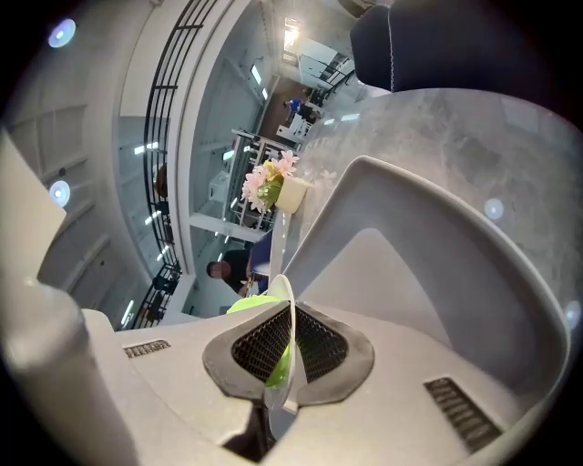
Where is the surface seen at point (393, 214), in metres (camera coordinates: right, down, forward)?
(0.087, -0.019, 0.103)

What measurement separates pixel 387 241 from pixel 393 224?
0.051ft

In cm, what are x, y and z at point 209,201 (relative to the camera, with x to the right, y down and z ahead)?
(-171.6, -70.9, 255.2)

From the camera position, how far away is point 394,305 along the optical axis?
8.2 cm

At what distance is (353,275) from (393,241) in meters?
0.05

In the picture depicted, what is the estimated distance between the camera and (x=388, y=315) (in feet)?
0.32

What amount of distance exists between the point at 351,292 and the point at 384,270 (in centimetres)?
4.2

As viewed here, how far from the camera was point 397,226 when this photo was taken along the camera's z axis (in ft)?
0.32

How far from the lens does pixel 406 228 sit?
0.293 feet

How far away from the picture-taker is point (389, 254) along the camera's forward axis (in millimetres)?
99

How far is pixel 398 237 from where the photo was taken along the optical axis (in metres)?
0.10

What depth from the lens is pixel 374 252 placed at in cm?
11.3

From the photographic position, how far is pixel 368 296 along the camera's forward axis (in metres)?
0.11

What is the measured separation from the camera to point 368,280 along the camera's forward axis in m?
0.11

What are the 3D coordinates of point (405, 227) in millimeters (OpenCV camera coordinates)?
(88, -6, 90)

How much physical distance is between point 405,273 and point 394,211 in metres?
0.05
